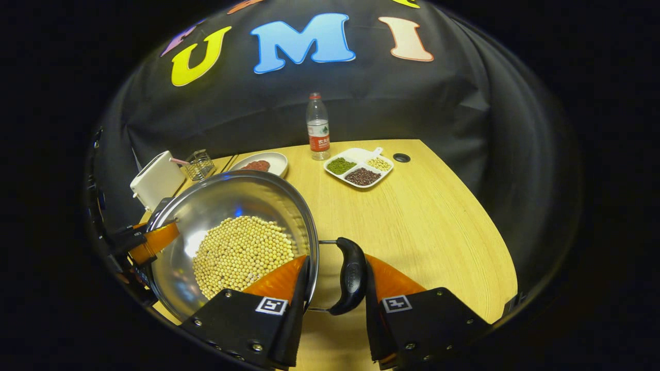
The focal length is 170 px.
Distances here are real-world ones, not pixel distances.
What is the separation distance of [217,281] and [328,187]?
1.032 ft

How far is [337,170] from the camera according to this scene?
1.359 ft

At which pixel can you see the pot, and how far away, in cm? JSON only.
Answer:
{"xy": [232, 201], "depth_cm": 23.4}

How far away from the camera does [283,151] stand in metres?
0.553

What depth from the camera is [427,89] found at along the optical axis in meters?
0.392

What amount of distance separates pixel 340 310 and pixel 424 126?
2.094ft

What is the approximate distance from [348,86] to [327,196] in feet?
1.288

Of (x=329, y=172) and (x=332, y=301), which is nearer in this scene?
(x=332, y=301)

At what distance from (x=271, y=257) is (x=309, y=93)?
51.4cm

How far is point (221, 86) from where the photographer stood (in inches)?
14.67

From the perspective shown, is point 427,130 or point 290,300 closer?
point 290,300

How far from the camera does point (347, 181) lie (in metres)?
0.378

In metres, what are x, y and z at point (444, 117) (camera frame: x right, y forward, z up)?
(0.419, 0.447, 0.303)

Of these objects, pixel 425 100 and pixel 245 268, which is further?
pixel 425 100

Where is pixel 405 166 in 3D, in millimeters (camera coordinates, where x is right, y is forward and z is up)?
(207, 424, 74)

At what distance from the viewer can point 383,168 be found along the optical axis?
1.336 feet

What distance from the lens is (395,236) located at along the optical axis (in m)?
0.265

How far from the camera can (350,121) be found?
20.14 inches
